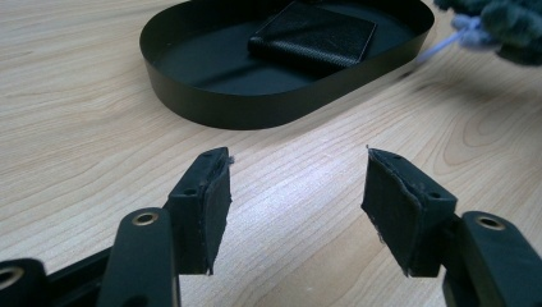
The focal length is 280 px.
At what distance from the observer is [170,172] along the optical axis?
0.168 meters

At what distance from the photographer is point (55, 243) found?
0.443 feet

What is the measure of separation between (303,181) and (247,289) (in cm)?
7.0

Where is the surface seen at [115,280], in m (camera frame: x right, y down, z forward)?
(-0.028, 0.023, 0.050)

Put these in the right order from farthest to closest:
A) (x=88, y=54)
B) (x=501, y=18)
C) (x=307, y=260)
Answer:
1. (x=88, y=54)
2. (x=501, y=18)
3. (x=307, y=260)

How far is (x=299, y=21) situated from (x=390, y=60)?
0.093 m

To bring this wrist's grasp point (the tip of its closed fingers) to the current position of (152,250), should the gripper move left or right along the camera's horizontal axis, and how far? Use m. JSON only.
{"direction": "left", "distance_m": 0.034}

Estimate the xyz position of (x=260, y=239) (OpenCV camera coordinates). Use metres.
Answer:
(-0.006, 0.045, 0.144)

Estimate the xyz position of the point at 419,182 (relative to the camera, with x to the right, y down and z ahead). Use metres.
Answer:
(0.041, 0.008, 0.076)

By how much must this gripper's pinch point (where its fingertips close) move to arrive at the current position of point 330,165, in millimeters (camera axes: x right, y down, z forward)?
(29, 0, 66)

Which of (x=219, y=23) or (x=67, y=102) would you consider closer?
(x=67, y=102)

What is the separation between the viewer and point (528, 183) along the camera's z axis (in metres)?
0.181

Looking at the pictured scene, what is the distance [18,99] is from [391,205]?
0.835 ft

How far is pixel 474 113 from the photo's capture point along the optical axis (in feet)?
0.745

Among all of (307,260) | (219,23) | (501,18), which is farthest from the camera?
(219,23)

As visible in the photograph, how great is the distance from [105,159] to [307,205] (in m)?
0.127

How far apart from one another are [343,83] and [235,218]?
132 millimetres

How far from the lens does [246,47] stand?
0.261 meters

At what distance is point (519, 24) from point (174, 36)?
0.259 meters

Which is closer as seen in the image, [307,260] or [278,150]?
[307,260]

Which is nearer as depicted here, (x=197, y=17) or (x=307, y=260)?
(x=307, y=260)

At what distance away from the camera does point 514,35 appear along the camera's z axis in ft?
0.575

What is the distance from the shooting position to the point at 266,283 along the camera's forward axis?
0.130m

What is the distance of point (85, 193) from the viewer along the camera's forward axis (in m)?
0.154

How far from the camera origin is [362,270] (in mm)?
137

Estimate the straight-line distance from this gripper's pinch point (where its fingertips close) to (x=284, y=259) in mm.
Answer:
51

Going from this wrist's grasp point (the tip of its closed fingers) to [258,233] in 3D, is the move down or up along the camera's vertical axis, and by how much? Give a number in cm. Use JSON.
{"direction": "down", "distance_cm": 3.4}
